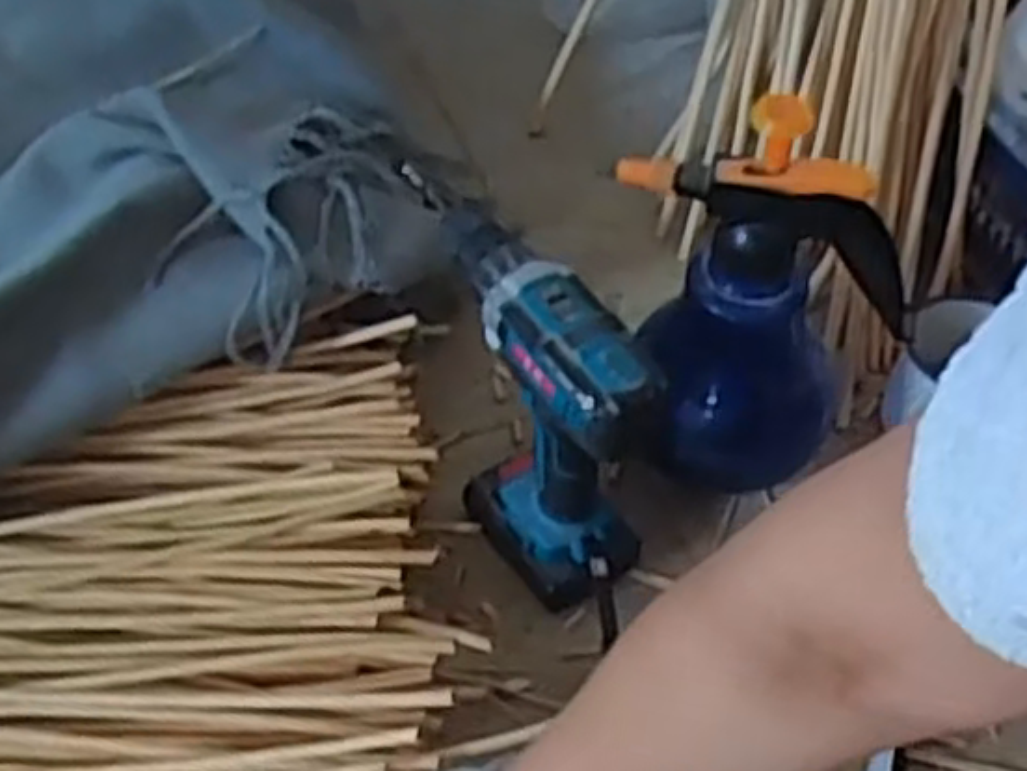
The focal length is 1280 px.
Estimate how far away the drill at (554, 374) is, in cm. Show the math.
Edge pixels: (469, 194), (560, 612)
Real size: about 26.6 cm
Apparent size = sqrt((560 - 469)^2 + (612 - 194)^2) = 428 px
Depth = focal length * real size / apparent size = 1280 * 26.6 / 428 = 79.6 cm
